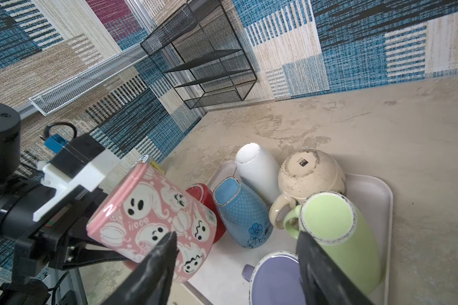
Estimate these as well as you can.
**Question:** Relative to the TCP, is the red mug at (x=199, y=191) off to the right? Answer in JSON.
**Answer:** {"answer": false}

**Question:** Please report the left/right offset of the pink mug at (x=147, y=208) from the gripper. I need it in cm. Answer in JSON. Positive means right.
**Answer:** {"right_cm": -9.0}

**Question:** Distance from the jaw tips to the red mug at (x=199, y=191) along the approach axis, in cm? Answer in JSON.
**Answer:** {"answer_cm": 22.9}

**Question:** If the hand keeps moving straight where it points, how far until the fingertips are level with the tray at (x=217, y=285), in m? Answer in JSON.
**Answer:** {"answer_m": 0.112}

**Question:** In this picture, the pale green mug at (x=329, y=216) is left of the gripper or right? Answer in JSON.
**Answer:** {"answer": "right"}

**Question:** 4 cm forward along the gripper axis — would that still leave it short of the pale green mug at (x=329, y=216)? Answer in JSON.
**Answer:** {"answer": true}

